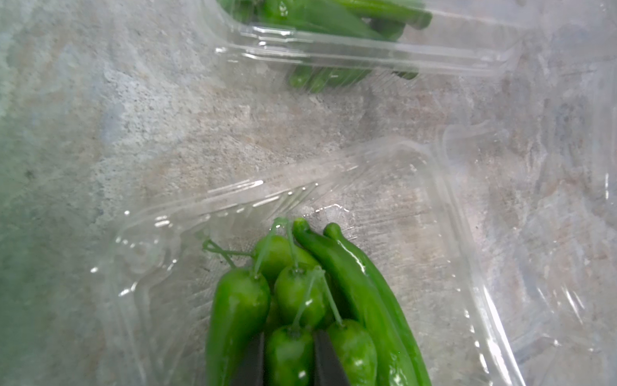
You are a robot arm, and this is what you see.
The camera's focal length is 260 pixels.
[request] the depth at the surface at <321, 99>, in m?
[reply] 0.171
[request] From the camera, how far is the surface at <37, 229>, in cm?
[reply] 10.4
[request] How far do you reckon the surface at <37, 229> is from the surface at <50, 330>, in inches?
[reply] 1.6
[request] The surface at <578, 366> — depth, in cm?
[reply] 21.0
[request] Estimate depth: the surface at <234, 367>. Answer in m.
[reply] 0.093
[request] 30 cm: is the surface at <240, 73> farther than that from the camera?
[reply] no
